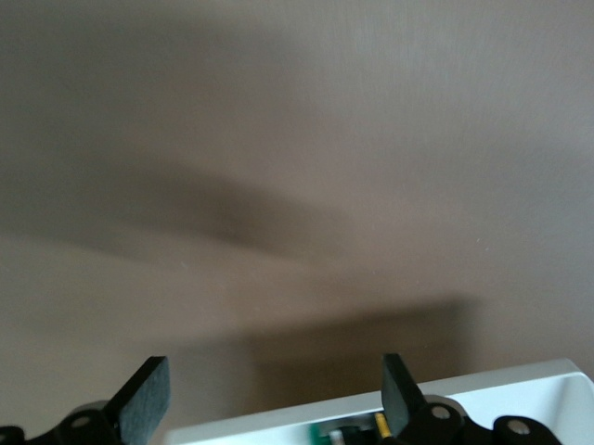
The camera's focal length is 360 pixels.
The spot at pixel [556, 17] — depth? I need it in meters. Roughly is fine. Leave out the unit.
0.19

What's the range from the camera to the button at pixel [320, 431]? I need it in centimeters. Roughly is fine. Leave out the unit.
21

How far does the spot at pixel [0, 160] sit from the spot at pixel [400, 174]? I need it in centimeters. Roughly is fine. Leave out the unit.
24

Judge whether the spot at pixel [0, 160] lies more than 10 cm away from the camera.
yes

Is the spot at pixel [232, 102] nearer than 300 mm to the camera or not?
yes

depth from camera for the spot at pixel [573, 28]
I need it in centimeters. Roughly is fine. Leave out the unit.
19

